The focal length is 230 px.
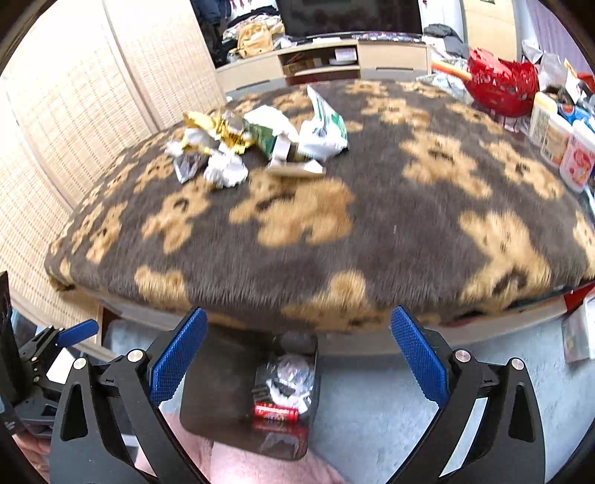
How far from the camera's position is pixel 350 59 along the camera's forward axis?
1.086m

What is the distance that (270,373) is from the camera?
1.488 feet

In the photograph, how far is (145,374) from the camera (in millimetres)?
58

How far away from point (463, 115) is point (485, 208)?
0.243 m

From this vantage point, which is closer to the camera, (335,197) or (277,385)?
(335,197)

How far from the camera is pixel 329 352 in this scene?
0.468 metres

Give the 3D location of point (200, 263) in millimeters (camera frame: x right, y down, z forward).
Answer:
(-84, 16, 187)

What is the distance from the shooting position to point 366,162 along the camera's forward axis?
21.8 cm

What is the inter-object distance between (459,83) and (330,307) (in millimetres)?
1579

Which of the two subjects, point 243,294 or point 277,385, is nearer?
point 243,294

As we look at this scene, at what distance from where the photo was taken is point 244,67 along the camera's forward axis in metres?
1.183

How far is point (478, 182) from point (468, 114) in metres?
0.218

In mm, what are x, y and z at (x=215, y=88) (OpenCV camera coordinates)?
(-420, -808, 931)

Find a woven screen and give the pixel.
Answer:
(74,112)

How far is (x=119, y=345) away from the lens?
0.575m

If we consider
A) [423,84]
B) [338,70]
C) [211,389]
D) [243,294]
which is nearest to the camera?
[243,294]

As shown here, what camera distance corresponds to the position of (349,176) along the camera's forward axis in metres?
0.210

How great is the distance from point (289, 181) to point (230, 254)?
0.095 metres
